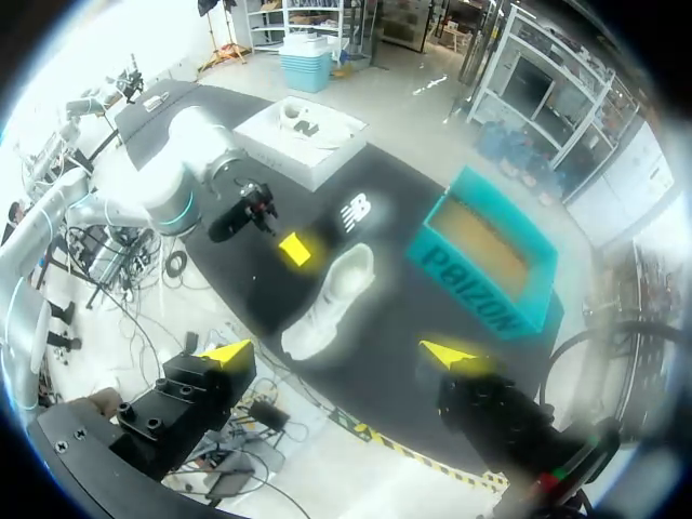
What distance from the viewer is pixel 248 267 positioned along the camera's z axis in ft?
1.862

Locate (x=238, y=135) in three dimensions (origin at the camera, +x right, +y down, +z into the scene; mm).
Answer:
(-345, -431, 641)

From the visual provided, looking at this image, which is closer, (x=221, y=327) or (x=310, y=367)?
(x=310, y=367)

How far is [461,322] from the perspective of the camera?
529 millimetres

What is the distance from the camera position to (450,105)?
2.249m

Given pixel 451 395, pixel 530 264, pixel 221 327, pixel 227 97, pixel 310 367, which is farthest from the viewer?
pixel 221 327

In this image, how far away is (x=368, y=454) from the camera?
96.0 centimetres

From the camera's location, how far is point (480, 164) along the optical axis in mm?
1822

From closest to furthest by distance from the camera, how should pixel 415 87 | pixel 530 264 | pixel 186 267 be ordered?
1. pixel 530 264
2. pixel 186 267
3. pixel 415 87

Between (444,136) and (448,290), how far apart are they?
2138 mm

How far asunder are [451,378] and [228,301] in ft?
1.874

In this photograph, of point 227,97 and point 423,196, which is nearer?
point 423,196

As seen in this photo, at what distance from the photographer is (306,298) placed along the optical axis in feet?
1.785

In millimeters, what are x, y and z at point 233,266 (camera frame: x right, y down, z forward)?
(-285, 13, 567)

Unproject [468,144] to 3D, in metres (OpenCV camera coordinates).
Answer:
(1.396, -1.267, 1.936)

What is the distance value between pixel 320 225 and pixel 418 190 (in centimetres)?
49.2

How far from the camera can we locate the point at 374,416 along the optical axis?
44.5cm

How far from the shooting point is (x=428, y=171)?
1.746m

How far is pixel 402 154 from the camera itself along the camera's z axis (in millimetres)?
1806

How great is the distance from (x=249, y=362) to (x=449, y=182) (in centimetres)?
202.9

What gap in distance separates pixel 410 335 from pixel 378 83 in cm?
319.5

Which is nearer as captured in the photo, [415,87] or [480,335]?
[480,335]

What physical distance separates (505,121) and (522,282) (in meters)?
2.017
